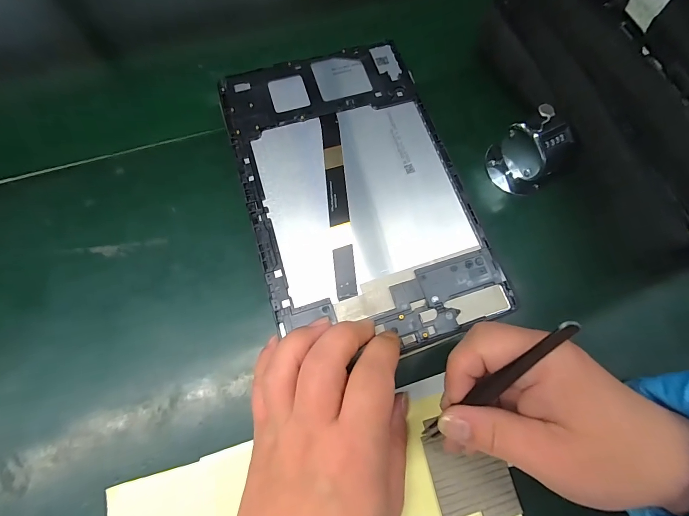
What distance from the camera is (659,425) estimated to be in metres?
0.163

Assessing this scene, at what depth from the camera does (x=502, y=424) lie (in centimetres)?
17.2

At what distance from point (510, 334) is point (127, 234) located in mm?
268

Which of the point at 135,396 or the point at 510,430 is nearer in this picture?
the point at 510,430

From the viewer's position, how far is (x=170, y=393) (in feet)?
0.758

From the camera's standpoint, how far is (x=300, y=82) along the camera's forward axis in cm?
27.0

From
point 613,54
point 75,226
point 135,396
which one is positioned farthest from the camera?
point 75,226

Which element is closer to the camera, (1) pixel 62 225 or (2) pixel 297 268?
(2) pixel 297 268

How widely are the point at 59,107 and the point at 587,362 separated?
1.183m

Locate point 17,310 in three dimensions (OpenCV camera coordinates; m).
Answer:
(-0.226, 0.036, 0.251)

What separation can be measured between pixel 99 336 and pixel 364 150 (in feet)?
0.729

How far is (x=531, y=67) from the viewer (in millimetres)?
249

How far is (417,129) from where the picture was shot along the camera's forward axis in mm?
255

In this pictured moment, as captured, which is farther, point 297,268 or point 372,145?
point 372,145

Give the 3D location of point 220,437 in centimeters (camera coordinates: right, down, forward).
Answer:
(-7.7, 11.1, 22.4)

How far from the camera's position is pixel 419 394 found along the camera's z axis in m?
0.229

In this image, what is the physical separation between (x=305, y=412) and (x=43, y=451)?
0.566 ft

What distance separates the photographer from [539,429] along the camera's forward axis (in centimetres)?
16.6

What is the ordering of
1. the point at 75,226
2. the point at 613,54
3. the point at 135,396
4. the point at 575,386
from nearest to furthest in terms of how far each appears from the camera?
the point at 575,386 < the point at 613,54 < the point at 135,396 < the point at 75,226

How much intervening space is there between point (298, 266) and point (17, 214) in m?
0.221

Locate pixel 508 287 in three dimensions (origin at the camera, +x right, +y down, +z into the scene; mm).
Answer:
(110, 19, 222)

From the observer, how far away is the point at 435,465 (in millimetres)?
213

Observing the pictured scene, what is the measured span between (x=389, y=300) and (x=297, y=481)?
0.108 m
